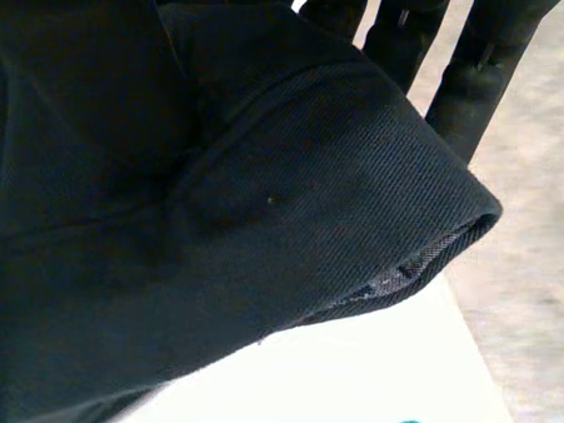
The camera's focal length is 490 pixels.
Question: Estimate how far pixel (404, 419) lies from pixel (498, 154) in the physical scene. A rough figure will do. Tell me briefly.
Answer: I get 313mm.

Question: what depth is pixel (498, 154) at
A rough figure will do. Tell me briefly.
Answer: I'd say 568mm.

Question: From the camera, how far is pixel (383, 336)? A rough figure will do. Tell me briefly.
Answer: The depth is 476mm.

Question: What's the camera depth reading for pixel (464, 343)? A rough figure will do. Tell me briefly.
Answer: Approximately 616mm.

Question: Given pixel (532, 369) and pixel (404, 419), return the one farther from the camera. Tell me briefly.
Answer: Pixel (532, 369) is further away.

Question: Please compute the straight-line distance between pixel (464, 343) and pixel (414, 363). A rough figure will do. Tell me briefly.
Answer: Straight line: 147mm.

Question: Checking: how far is pixel (414, 363) from my camera right now? A rough figure will do. Tell me briefly.
Answer: Looks like 502mm.

